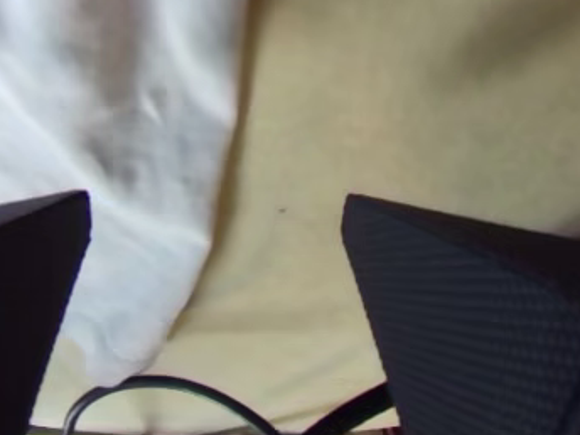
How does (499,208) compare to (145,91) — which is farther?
(499,208)

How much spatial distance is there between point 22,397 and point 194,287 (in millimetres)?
94

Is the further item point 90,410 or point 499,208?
point 90,410

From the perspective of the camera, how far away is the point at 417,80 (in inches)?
4.93

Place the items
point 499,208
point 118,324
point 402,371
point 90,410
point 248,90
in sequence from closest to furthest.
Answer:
point 402,371
point 248,90
point 499,208
point 118,324
point 90,410

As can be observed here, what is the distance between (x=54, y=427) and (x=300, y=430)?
0.458 ft

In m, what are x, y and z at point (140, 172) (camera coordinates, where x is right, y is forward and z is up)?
(-0.039, 0.148, 0.011)

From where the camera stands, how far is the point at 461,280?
0.260 feet

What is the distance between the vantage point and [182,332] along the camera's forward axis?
0.673 feet

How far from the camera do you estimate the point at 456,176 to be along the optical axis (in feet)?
0.478

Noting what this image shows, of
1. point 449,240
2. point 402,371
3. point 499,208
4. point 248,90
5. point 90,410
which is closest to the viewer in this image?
point 449,240

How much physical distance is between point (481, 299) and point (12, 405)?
7.4cm

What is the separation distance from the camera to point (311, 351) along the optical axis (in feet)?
0.687

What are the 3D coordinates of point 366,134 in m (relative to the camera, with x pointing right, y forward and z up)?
(0.018, 0.137, 0.019)

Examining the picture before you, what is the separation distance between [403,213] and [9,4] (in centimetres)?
9.7

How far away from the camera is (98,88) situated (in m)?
0.130

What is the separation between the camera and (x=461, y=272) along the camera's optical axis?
7.9cm

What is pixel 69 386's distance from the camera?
25.2cm

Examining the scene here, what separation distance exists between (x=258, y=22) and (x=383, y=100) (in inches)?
1.34

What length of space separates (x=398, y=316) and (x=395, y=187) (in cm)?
5.3

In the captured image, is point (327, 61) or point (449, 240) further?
point (327, 61)

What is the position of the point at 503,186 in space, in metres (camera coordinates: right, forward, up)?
(0.057, 0.148, 0.006)

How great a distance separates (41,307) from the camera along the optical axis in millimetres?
95
